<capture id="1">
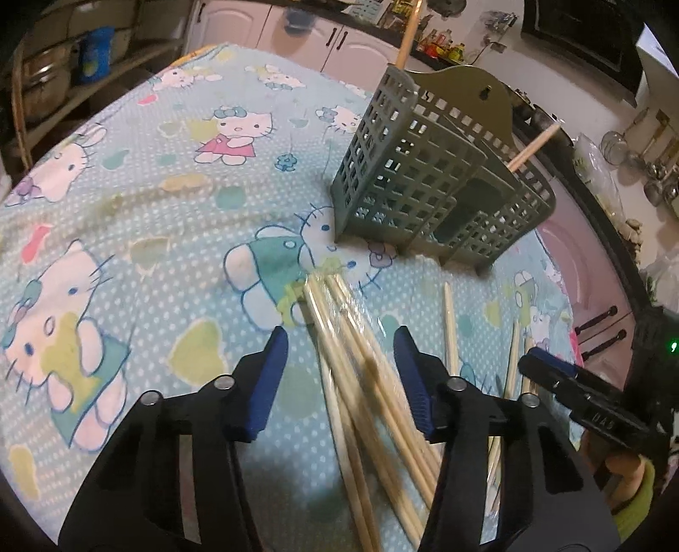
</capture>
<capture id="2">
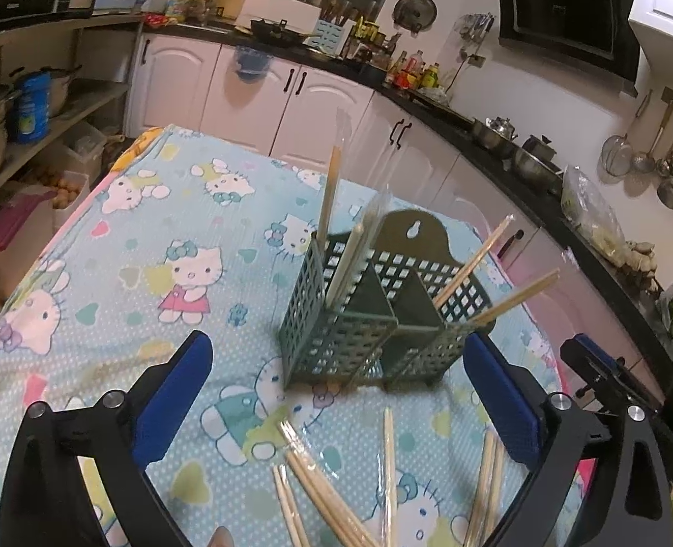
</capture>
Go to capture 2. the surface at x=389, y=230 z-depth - 265 mm
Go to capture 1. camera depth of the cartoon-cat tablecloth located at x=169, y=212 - 141 mm
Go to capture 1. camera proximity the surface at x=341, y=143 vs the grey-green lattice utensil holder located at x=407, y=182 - the grey-green lattice utensil holder located at x=407, y=182
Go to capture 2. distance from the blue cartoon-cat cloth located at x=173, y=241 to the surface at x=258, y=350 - 170 mm
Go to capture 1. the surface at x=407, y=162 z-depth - 144 mm
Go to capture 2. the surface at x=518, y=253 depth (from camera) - 670 mm
